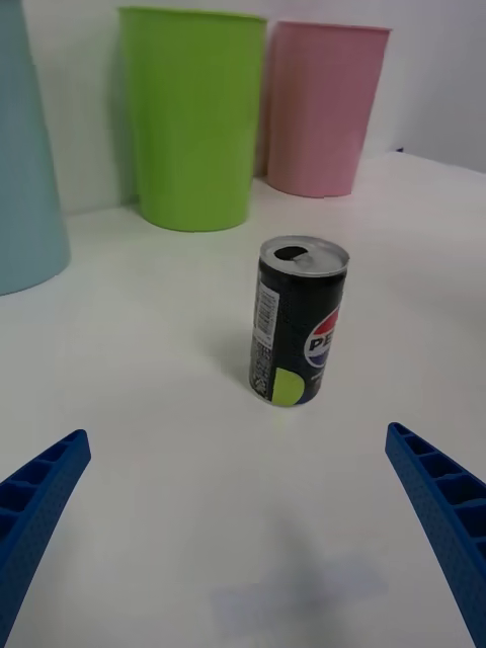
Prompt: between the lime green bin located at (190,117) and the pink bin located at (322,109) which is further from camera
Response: The pink bin

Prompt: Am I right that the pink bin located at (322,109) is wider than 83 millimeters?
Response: Yep

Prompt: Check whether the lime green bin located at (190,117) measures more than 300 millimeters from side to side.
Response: Nope

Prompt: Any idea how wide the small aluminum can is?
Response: 50 millimeters

